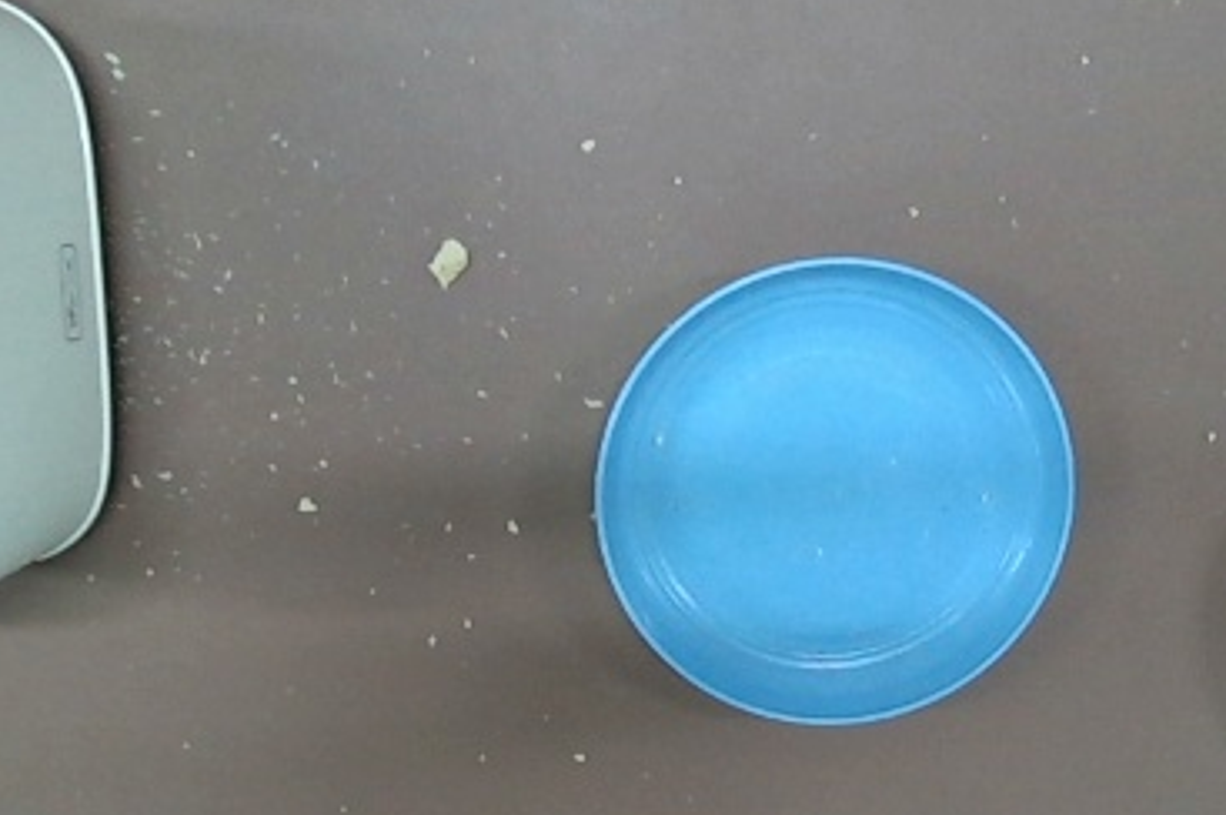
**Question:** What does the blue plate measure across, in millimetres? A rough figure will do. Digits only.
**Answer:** 199

